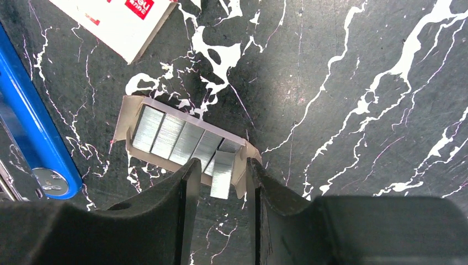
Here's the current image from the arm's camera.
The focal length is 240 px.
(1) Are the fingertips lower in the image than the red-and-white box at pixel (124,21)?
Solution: Yes.
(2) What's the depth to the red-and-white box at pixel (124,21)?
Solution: Looking through the camera, the red-and-white box at pixel (124,21) is about 4.3 inches away.
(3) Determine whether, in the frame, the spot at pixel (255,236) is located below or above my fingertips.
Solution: The spot at pixel (255,236) appears below the fingertips in the frame.
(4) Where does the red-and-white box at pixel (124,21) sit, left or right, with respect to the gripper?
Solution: Relative to my fingers, the red-and-white box at pixel (124,21) is on my left.
